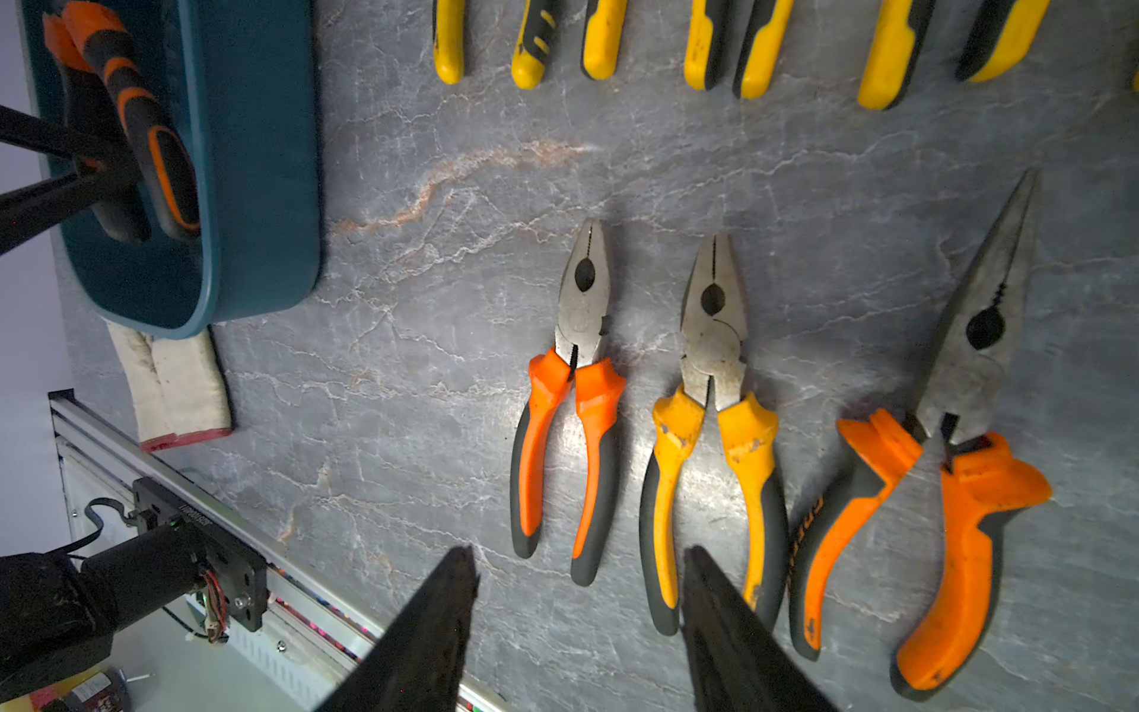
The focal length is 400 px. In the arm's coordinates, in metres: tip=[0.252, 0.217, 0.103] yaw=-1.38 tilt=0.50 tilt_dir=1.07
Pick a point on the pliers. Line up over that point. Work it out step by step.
Pliers: at (990, 485)
Spot straight below the gripper: (649, 446)
Gap right in the image ≈ 0.104 m
Gap up in the image ≈ 0.007 m (measured in the arm's xy plane; from this camera angle, the point appears below the landing spot)
Image right, in the arm's axes = (cos(yaw), sin(yaw)) = (cos(-1.38), sin(-1.38)) = (0.190, -0.982)
Image up, in the arm's axes = (-sin(yaw), cos(yaw)) = (0.982, 0.190)
Move = gap right * image right + gap up * image up = 0.104 * (0.190, -0.982) + 0.007 * (0.982, 0.190) = (0.027, -0.101) m
New position = tip + move = (0.252, 0.217) + (0.027, -0.101) = (0.279, 0.116) m
Distance to move = sqrt(0.027^2 + (-0.101)^2) = 0.105 m
Lined up already (within 0.02 m)? 0.105 >= 0.02, so no
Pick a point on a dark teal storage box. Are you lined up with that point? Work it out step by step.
Dark teal storage box: at (223, 53)
Spot straight below the gripper: (649, 446)
Gap right in the image ≈ -0.188 m
Gap up in the image ≈ 0.157 m
Image right, in the arm's axes = (cos(yaw), sin(yaw)) = (cos(-1.38), sin(-1.38)) = (0.190, -0.982)
Image up, in the arm's axes = (-sin(yaw), cos(yaw)) = (0.982, 0.190)
Move = gap right * image right + gap up * image up = -0.188 * (0.190, -0.982) + 0.157 * (0.982, 0.190) = (0.118, 0.214) m
New position = tip + move = (0.252, 0.217) + (0.118, 0.214) = (0.370, 0.431) m
Distance to move = sqrt(0.118^2 + 0.214^2) = 0.244 m
Lined up (within 0.02 m)? 0.244 >= 0.02, so no
